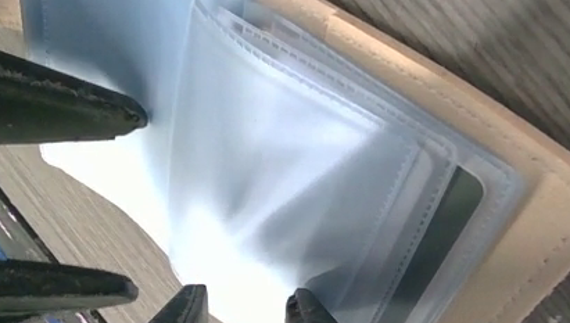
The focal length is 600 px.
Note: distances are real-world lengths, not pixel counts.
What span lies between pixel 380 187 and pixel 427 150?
0.014 meters

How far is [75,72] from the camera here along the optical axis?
168 millimetres

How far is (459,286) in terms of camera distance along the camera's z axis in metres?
0.115

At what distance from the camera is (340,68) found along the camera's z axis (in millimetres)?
113

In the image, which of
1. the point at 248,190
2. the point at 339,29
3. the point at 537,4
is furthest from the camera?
the point at 248,190

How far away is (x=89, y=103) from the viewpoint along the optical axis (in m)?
0.145

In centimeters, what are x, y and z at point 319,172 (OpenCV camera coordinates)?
(0.7, 0.3, 12.5)

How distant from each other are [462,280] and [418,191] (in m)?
0.020

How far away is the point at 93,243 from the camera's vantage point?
0.246 meters

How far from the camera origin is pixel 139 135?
0.538 feet

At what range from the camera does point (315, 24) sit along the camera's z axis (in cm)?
11.5

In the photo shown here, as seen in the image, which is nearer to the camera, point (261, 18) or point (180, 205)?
point (261, 18)

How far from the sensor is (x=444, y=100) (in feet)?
0.342

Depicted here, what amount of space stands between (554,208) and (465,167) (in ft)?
0.050

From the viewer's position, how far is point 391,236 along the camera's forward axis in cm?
12.1

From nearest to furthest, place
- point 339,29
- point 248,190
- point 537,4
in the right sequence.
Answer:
point 537,4
point 339,29
point 248,190

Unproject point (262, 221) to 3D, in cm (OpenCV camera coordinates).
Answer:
(-0.5, 1.4, 14.3)

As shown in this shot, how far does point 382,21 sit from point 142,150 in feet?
0.272

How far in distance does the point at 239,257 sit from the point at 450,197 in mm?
66

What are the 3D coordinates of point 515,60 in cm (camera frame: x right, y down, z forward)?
(3.6, -1.6, 9.8)

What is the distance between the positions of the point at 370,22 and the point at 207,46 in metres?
0.037

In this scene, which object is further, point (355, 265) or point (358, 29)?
point (355, 265)

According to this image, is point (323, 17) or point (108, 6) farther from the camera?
point (108, 6)
